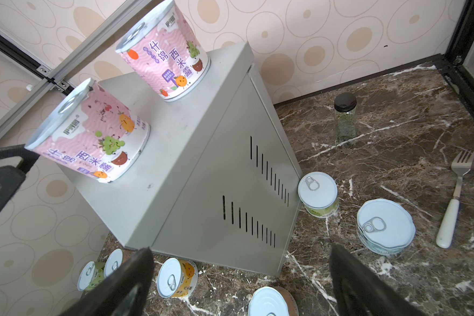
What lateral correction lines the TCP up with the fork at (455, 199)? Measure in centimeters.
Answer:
Looks like 36.6 centimeters right.
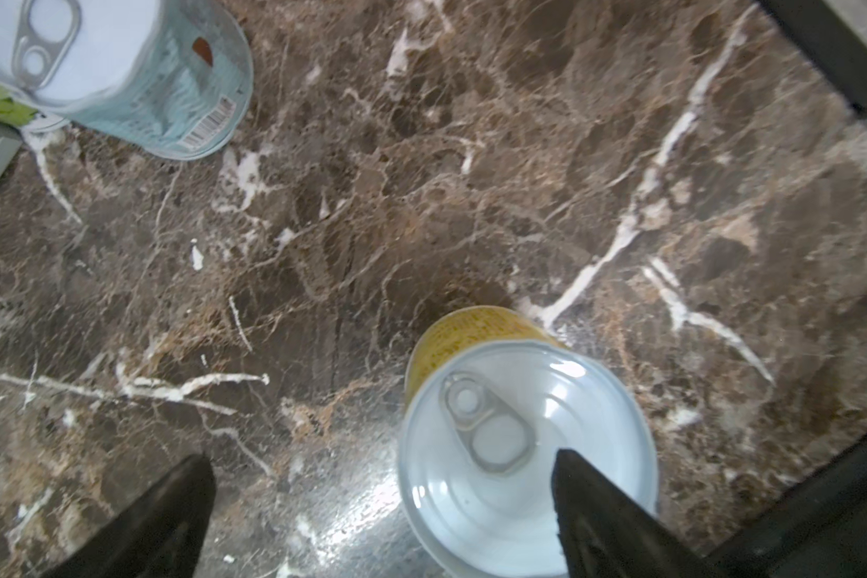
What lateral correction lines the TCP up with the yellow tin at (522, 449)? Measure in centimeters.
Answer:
Looks like 4.3 centimeters right.
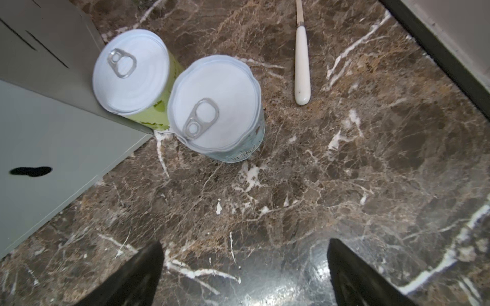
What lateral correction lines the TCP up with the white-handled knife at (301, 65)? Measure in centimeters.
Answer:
Looks like 6.1 centimeters right.
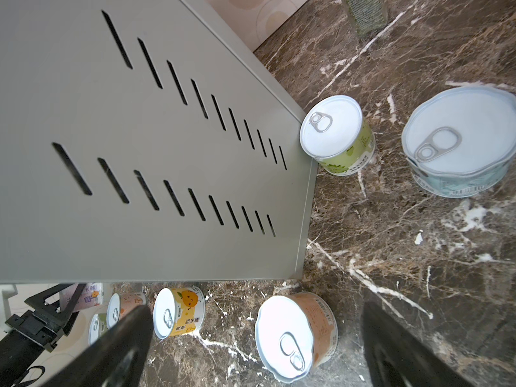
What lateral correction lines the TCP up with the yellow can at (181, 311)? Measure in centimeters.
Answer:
Looks like 12.5 centimeters left.
